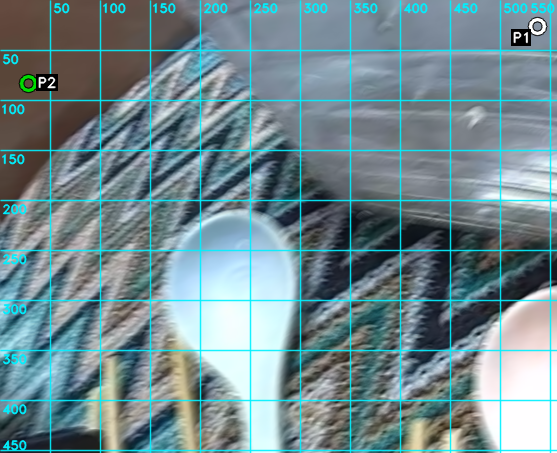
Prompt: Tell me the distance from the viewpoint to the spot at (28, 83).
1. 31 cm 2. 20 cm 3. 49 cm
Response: 1. 31 cm

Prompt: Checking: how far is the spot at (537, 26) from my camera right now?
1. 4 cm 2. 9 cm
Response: 2. 9 cm

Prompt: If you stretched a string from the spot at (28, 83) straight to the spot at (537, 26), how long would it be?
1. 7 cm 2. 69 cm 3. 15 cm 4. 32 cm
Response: 4. 32 cm

